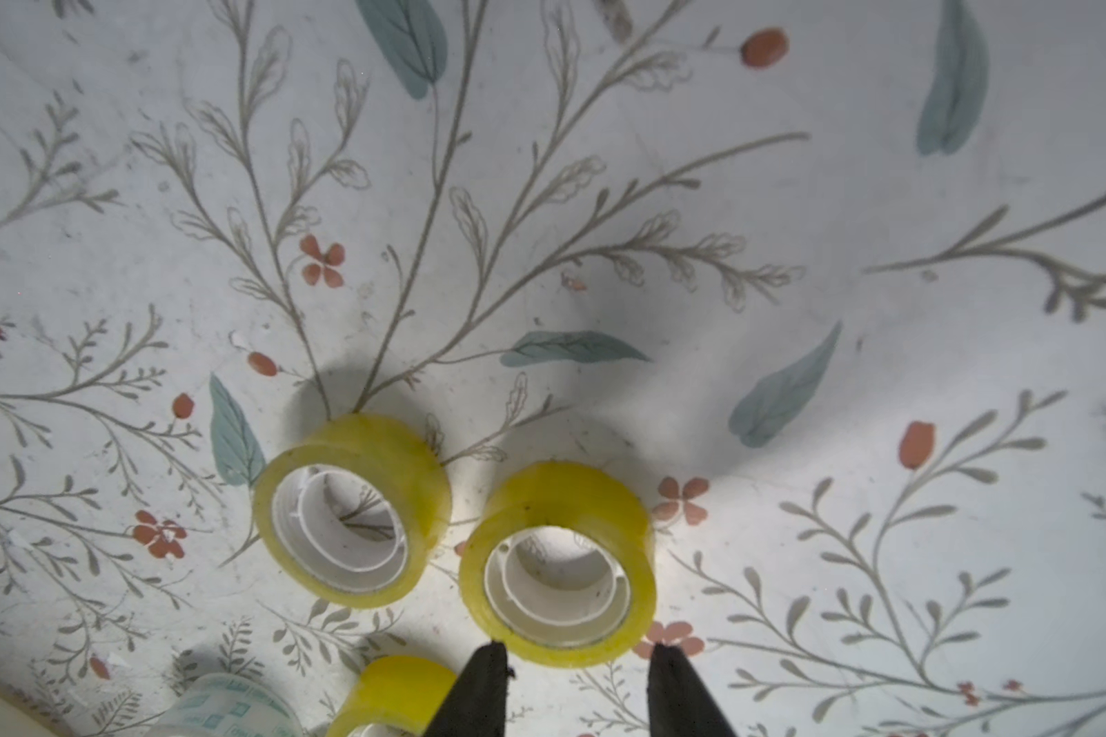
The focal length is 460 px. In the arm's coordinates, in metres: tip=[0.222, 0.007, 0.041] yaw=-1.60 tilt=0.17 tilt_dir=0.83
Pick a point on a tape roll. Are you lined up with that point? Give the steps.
Tape roll: pixel (558, 588)
Where the gripper would land: (599, 577)
Error right in the image ≈ -0.013 m
Error up in the image ≈ -0.012 m
Image right, in the arm's axes = (cos(yaw), sin(yaw)) = (cos(-1.60), sin(-1.60)) = (-0.029, -1.000)
Image up, in the arm's axes = (-sin(yaw), cos(yaw)) = (1.000, -0.029)
Move = error right · image right + error up · image up = -0.013 · (-0.029, -1.000) + (-0.012) · (1.000, -0.029) = (-0.012, 0.013) m
Goal = tip + move = (0.222, 0.007) + (-0.012, 0.013) = (0.210, 0.020) m
Distance to move = √((-0.012)² + 0.013²) = 0.018 m
Lined up (within 0.02 m)? 0.018 < 0.02, so yes
